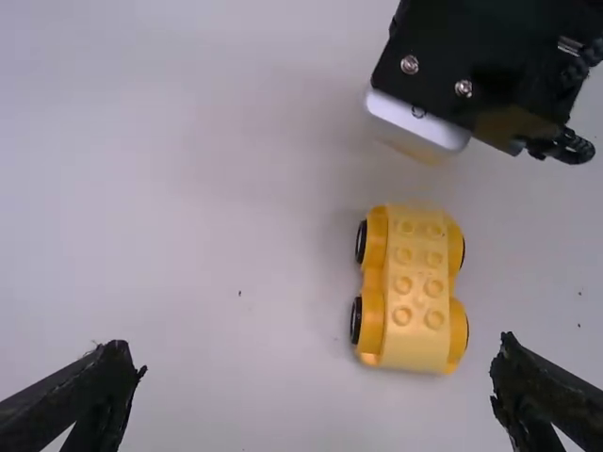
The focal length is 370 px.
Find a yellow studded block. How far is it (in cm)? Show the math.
Position in the image: (409, 324)
Edges: (406, 368), (418, 208)
Apparent size = sqrt((418 - 406)^2 + (368 - 208)^2) = 160 px
Physical size: about 8.8 cm
Distance from the camera = focal length * physical size / apparent size = 370 * 8.8 / 160 = 20.4 cm
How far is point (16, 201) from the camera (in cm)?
25.3
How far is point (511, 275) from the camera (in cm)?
23.5
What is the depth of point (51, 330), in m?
0.22
